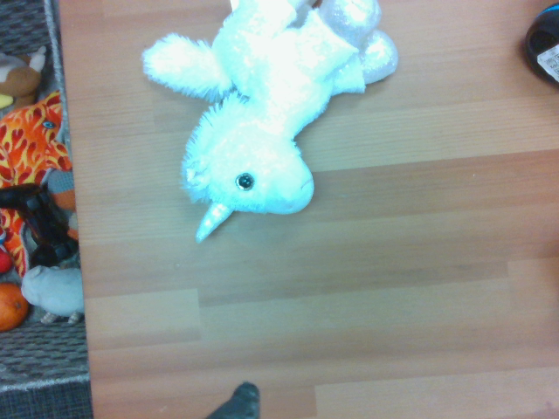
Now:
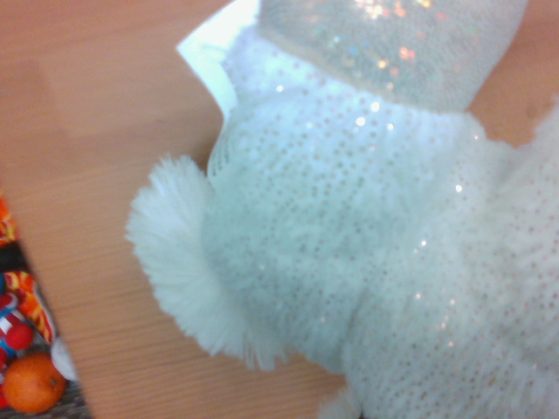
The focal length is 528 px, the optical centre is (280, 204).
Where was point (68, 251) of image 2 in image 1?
[87, 68]
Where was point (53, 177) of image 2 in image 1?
[88, 32]
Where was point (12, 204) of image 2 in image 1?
[66, 42]
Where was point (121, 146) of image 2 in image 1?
[120, 22]
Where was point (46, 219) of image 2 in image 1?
[80, 51]
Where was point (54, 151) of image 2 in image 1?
[91, 20]
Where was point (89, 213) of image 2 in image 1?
[100, 51]
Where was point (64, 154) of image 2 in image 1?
[94, 22]
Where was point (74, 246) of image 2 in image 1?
[90, 66]
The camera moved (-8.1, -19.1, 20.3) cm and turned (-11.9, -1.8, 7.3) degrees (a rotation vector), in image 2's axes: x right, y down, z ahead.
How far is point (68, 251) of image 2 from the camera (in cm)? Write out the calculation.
In image 1: (87, 68)
Lens distortion: small
With the camera's turn undone = (87, 68) rotated by (11.9, 1.8, -7.3) degrees = (68, -27)
Shift in y = -27 - 251 = -278 px
Pixels from centre = -27 - 204 = -231 px
Depth = (focal length * move down - pixels from centre * move ahead) / shift = (528 * (-19.1) - (-231) * 20.3) / (-278) = (-10084.8 - (-4689.3)) / (-278) = -5395.5 / (-278) = 19.4 cm
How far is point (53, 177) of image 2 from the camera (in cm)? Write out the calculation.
In image 1: (88, 32)
Lens distortion: small
With the camera's turn undone = (88, 32) rotated by (11.9, 1.8, -7.3) degrees = (61, -69)
Shift in y = -69 - 177 = -246 px
Pixels from centre = -69 - 204 = -273 px
Depth = (focal length * move down - pixels from centre * move ahead) / shift = (528 * (-19.1) - (-273) * 20.3) / (-246) = (-10084.8 - (-5541.9)) / (-246) = -4542.9 / (-246) = 18.5 cm
